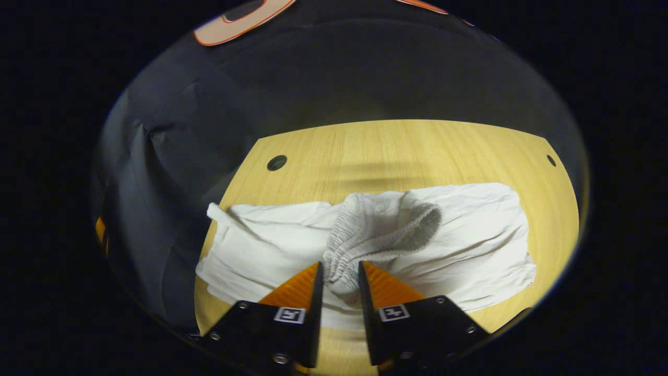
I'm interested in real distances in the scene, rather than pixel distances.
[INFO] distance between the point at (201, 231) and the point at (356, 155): 60.2 cm
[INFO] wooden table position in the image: (396, 152)
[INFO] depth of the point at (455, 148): 28.0 cm
